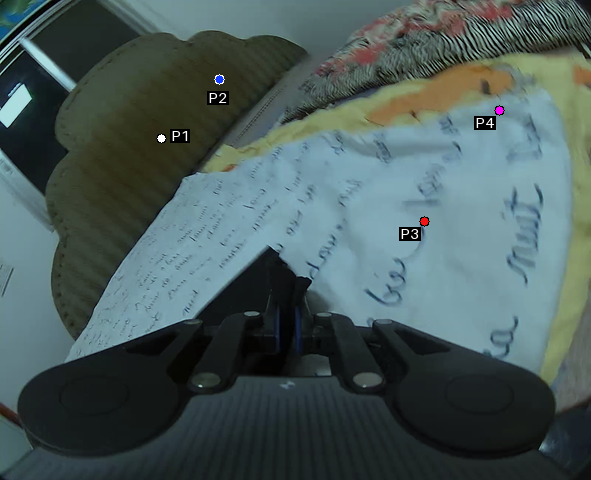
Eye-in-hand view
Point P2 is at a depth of one hundred thirty-two centimetres.
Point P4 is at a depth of fourteen centimetres.
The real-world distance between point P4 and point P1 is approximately one hundred thirty-five centimetres.
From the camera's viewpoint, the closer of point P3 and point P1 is point P3.
